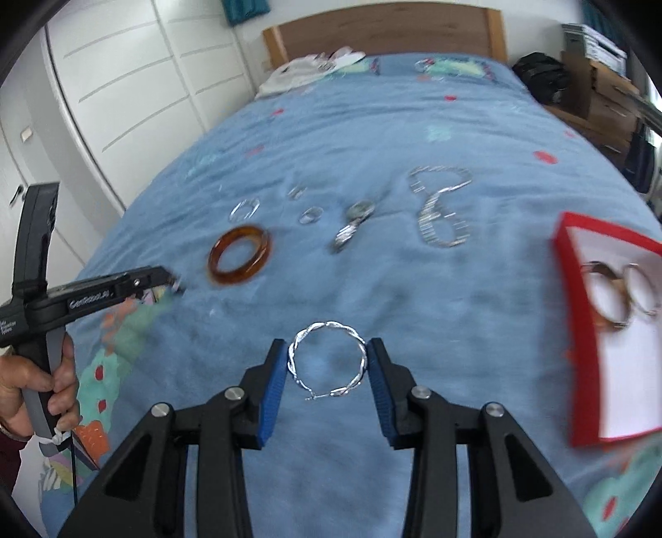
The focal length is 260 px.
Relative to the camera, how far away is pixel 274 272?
0.773 feet

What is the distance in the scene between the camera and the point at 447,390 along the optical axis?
0.132 m

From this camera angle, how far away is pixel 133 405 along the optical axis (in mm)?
176

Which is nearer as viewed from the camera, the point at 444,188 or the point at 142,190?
the point at 444,188

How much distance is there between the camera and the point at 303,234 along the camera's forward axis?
0.257 metres

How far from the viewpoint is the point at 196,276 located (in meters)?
0.263

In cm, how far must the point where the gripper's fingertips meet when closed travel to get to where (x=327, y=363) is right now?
4.4

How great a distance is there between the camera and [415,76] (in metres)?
0.784

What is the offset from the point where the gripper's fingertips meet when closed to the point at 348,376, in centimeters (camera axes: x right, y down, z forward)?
(1.3, 2.7, 2.9)

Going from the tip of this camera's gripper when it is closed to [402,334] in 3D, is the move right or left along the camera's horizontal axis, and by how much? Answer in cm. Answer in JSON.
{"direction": "right", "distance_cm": 5.0}

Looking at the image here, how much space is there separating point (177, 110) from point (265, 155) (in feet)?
3.711

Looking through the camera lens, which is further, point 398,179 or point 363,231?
point 398,179

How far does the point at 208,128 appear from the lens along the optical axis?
1236 millimetres

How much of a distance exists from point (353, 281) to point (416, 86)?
0.841 m

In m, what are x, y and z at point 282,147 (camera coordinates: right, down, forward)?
(-0.084, -0.249, 0.433)

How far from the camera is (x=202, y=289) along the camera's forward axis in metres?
0.248

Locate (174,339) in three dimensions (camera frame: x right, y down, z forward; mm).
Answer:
(-151, 61, 215)

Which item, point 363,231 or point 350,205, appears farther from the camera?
point 350,205

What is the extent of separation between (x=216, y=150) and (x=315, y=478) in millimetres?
719

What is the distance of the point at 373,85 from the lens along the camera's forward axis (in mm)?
718

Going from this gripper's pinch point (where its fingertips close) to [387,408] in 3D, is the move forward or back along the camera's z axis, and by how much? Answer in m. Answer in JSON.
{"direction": "back", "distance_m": 0.053}

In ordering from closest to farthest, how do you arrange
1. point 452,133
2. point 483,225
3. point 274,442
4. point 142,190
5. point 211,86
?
point 274,442, point 483,225, point 452,133, point 142,190, point 211,86

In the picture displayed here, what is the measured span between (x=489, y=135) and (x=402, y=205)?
0.296 m

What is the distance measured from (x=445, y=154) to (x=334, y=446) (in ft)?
1.203

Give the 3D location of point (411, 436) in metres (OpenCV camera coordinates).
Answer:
(0.026, 0.048, 0.063)

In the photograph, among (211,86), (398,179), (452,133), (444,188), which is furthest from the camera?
(211,86)

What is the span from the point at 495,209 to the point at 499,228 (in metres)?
0.034
